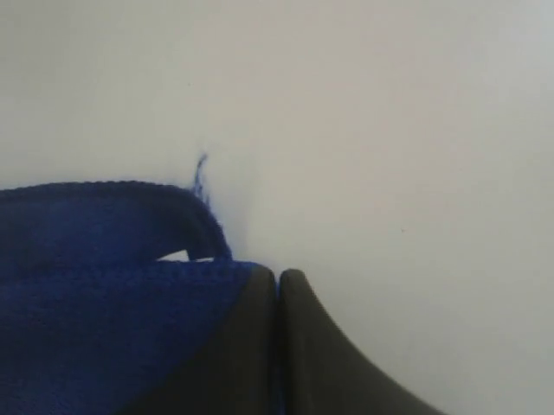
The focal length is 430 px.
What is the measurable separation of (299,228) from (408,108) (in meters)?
0.049

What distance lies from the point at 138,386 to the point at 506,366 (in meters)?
0.100

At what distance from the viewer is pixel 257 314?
0.090 meters

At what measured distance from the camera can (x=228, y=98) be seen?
144 millimetres

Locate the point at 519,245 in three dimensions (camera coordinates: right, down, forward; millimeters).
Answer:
(65, 15, 115)

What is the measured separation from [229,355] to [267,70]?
0.097 meters

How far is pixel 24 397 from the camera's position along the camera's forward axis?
0.418 ft

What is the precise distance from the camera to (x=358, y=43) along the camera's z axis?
13.7 centimetres

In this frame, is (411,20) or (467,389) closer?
(467,389)

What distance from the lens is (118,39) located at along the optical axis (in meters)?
0.160

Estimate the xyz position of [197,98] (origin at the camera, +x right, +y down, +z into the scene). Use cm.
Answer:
(-2.7, -3.1, 14.7)

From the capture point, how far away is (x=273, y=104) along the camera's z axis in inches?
5.51

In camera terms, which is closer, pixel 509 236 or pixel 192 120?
pixel 509 236

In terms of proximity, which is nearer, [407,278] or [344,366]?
[344,366]

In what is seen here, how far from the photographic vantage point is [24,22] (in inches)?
6.78

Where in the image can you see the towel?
(104, 328)

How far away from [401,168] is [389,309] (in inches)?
1.60

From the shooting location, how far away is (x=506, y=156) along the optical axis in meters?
0.120
